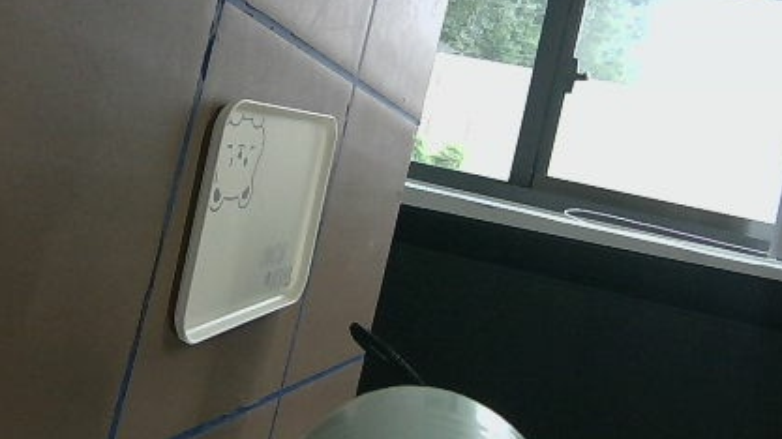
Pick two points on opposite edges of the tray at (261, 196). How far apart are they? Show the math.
Actual size ≈ 22.4 cm
Opposite edges: (234, 327), (280, 107)
Apparent size = √((280 - 234)² + (327 - 107)²) = 225 px
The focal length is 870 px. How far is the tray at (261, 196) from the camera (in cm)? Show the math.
Depth = focal length × actual size / apparent size = 870 × 22.4 / 225 = 86.6 cm
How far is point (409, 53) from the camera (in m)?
1.322
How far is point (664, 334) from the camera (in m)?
2.081
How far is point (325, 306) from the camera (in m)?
1.175
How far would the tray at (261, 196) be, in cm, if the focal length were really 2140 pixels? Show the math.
Depth = focal length × actual size / apparent size = 2140 × 22.4 / 225 = 213.0 cm
